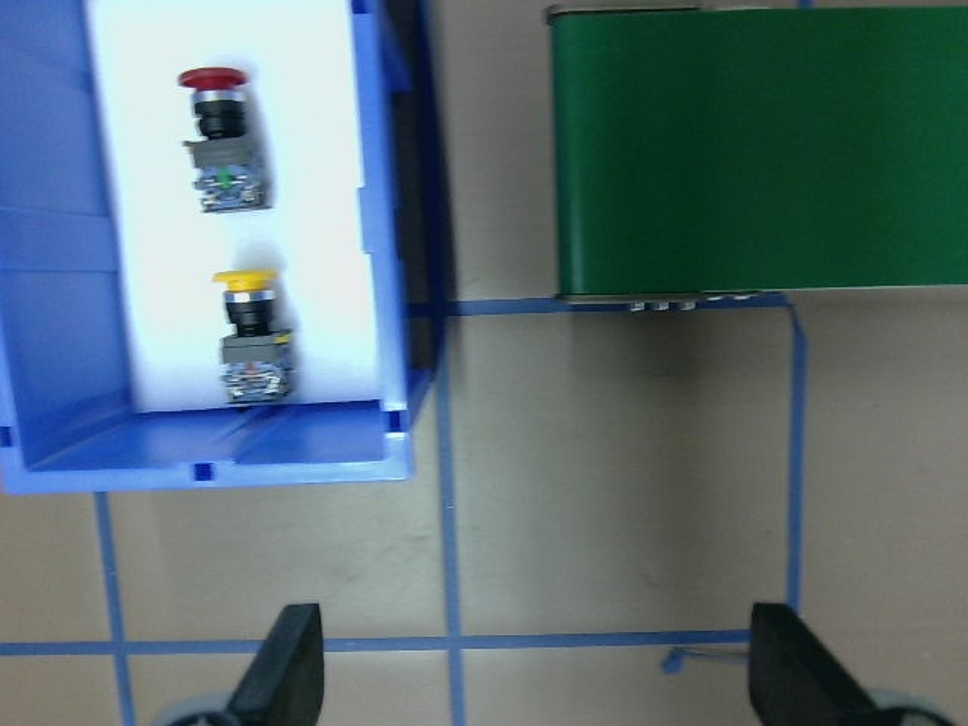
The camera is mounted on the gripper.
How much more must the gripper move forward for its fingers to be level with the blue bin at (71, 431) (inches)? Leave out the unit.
8.6
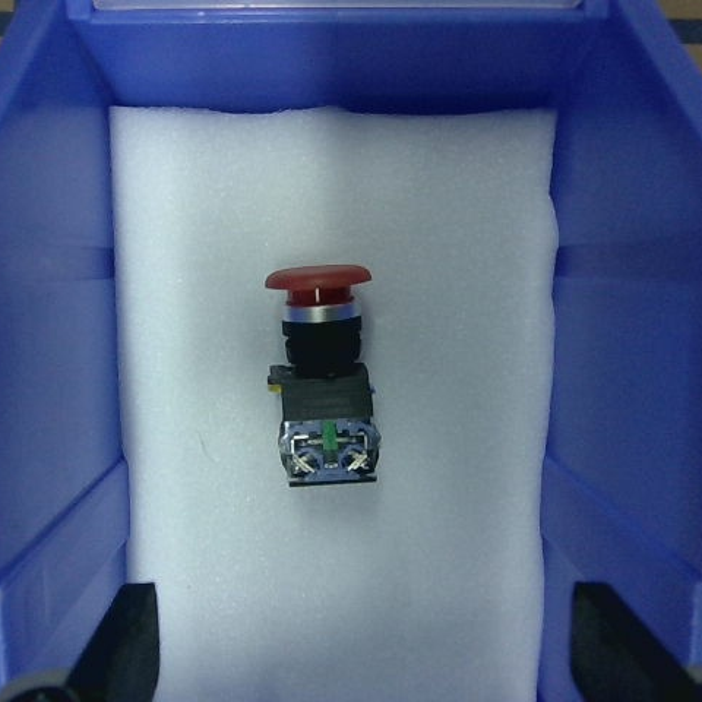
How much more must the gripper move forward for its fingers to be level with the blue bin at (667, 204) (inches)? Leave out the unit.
1.4
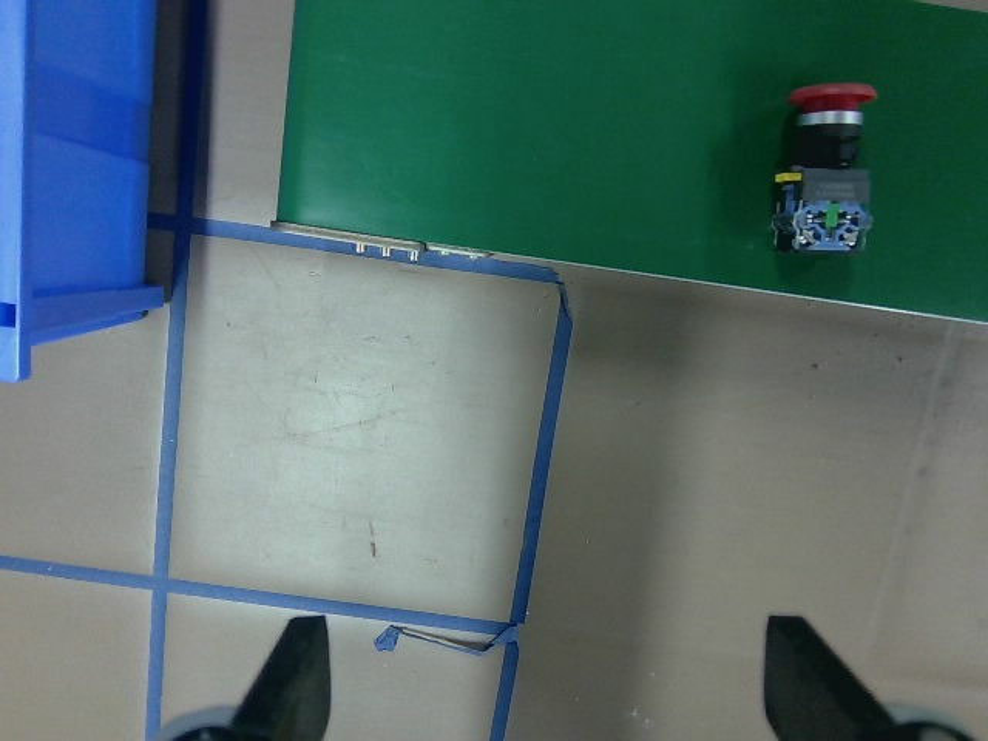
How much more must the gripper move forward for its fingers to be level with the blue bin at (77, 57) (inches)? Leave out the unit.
7.9
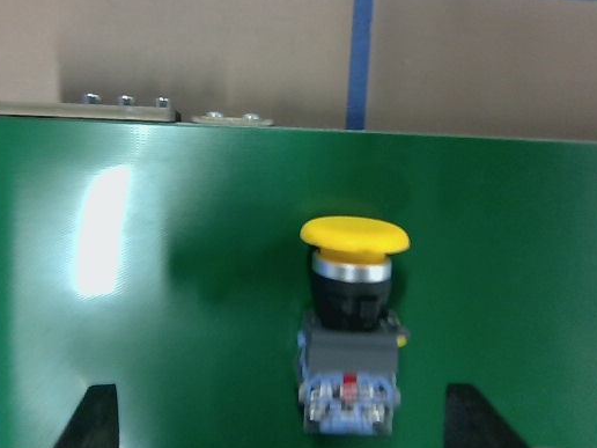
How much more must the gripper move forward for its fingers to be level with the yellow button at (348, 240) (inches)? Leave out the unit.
2.1
